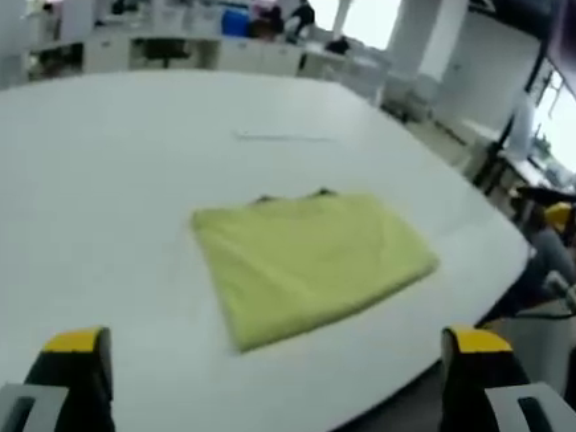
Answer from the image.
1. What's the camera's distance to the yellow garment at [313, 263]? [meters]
0.388 m.
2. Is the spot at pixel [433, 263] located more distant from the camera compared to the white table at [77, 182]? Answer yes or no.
Yes.
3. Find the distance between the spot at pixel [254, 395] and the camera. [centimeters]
23.6 cm.
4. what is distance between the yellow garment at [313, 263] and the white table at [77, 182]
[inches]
16.1 in.
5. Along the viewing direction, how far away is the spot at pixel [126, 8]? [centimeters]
376.9 cm.
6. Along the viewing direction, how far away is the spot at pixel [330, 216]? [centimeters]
47.2 cm.
